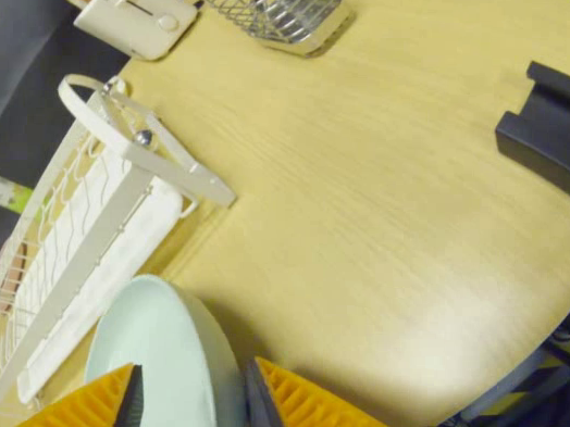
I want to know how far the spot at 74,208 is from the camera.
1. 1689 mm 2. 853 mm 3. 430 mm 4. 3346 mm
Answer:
3. 430 mm
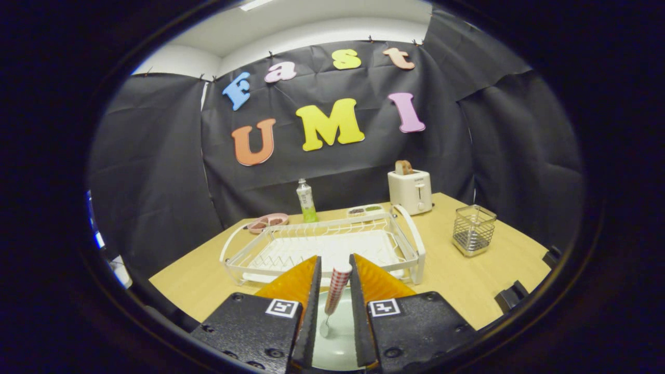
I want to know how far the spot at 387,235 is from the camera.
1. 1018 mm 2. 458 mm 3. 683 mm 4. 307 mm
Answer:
2. 458 mm
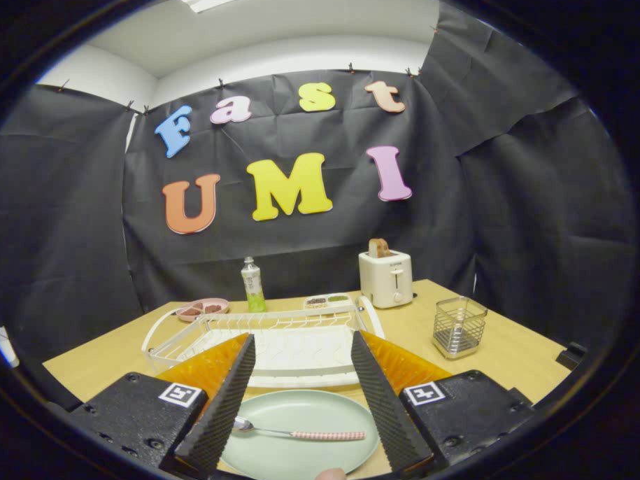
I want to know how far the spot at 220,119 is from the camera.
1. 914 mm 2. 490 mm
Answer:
1. 914 mm
